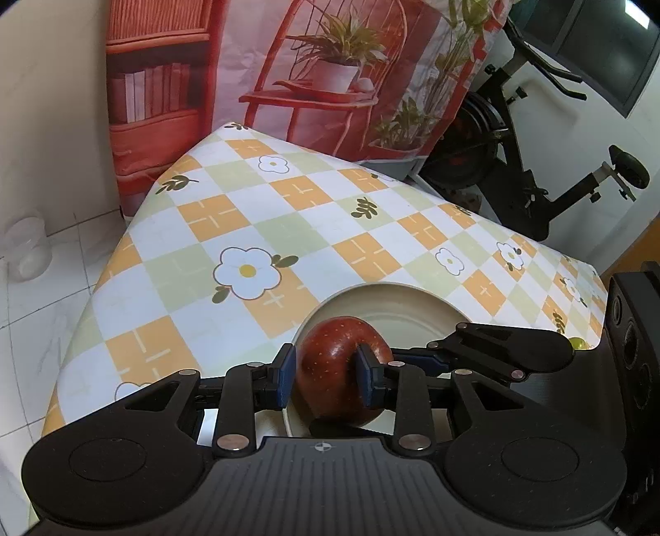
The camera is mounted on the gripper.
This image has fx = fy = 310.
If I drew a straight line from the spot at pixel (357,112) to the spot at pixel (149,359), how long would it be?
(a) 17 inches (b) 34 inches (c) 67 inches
b
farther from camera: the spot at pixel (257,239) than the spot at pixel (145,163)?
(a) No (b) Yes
a
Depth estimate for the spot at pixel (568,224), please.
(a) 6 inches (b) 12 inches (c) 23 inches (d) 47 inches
d
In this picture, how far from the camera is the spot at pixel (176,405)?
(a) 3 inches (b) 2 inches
a
